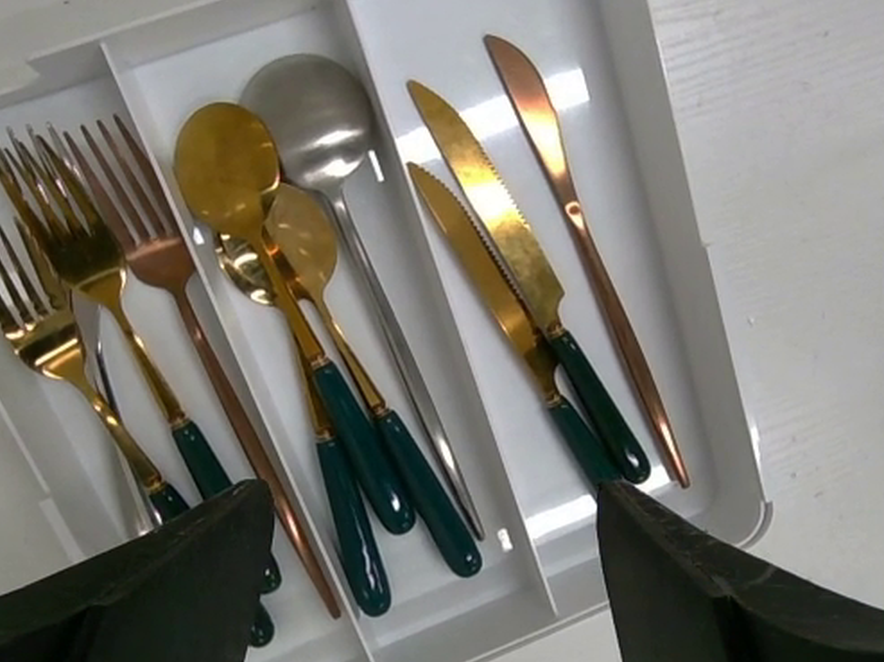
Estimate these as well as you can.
Would a move to the left bring the gripper in line with the gold utensil seen at (526, 264)? Answer yes or no.
No
How much reach is still needed along the approach axis to get level with the gold utensil seen at (526, 264)? Report lengths in millimetres. Just the number.
153
The distance from the gripper fingertips to the brown fork seen at (147, 230) is what? Report lengths in millimetres. Just the number.
174
what is distance of the gold fork seen at (40, 327) to the camera
Report lengths in millimetres. Just the number.
253
Is the gripper currently to the right of the gold fork seen at (40, 327), so that it must move left? Answer yes or no.
Yes
